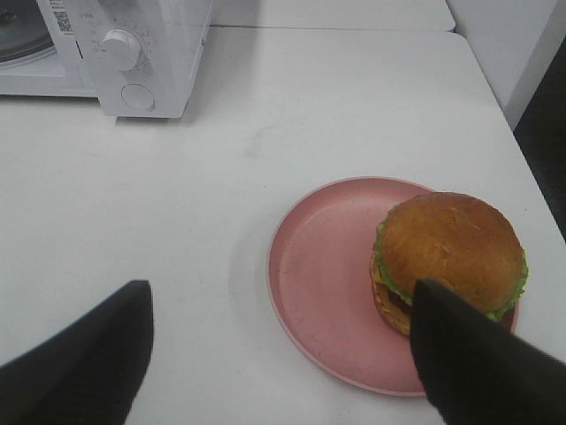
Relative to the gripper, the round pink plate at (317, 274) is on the right.
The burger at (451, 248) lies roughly 0.199 m from the fingertips.
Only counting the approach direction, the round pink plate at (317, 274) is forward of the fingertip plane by 0.235 m.
